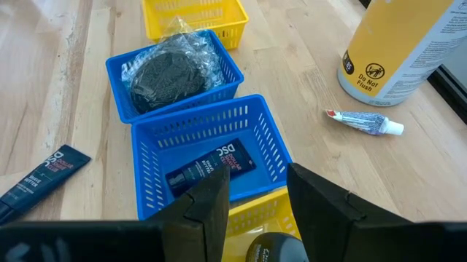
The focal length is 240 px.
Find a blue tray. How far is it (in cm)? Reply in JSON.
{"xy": [176, 137], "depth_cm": 28.9}
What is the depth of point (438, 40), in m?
0.242
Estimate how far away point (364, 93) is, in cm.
32.9
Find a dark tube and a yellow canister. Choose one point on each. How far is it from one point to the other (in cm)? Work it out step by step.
Dark tube: pixel (47, 177), depth ≈ 26.8 cm
Yellow canister: pixel (411, 32), depth ≈ 24.5 cm
Offset across the image ≈ 42.9 cm
Depth offset = 26.8 - 24.5 = 2.3 cm
Straight-line distance = √(offset across the image² + depth offset²) = √(42.9² + 2.3²) = 43.0 cm
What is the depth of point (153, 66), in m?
0.291
